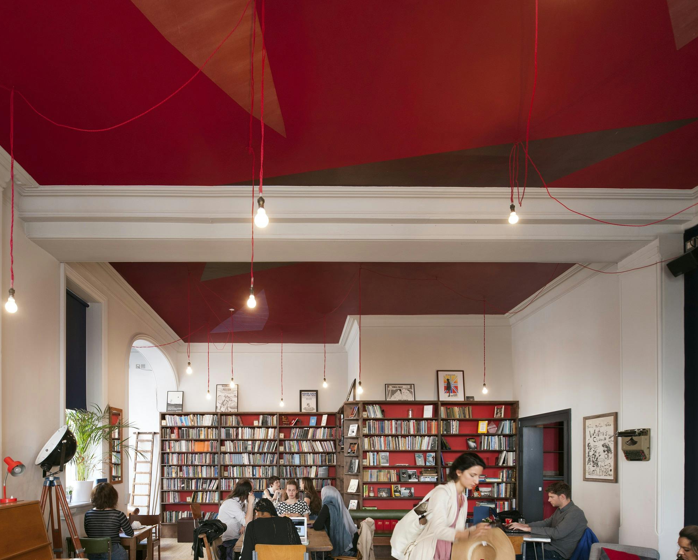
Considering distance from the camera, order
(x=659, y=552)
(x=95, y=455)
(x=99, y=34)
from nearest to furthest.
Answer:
1. (x=99, y=34)
2. (x=659, y=552)
3. (x=95, y=455)

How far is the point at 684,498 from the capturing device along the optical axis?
5712mm

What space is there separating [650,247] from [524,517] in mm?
5340

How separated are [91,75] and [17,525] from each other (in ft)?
9.77

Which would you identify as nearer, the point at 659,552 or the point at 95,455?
the point at 659,552

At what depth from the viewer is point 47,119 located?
4.39 m

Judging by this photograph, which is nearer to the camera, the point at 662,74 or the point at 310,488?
the point at 662,74

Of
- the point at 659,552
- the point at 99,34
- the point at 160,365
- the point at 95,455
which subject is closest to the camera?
the point at 99,34

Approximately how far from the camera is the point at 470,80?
4.07m

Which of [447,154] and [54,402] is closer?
[447,154]

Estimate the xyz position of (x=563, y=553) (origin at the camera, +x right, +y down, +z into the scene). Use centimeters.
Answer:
(207, 266, 640)

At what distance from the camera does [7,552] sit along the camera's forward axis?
3.97m

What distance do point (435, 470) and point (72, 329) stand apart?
19.4 feet

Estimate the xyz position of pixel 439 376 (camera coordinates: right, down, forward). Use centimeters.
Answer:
(148, 159, 1086)

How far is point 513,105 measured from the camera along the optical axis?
4361 millimetres

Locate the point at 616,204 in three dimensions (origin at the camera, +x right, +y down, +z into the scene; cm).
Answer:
(232, -65, 592)

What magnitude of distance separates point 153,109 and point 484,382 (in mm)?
7832

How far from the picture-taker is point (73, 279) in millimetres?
6910

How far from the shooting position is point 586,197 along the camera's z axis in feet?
19.2

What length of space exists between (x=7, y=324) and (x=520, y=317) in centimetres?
768

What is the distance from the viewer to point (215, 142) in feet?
15.6

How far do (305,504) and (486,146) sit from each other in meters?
4.53

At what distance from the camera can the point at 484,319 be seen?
36.4 ft
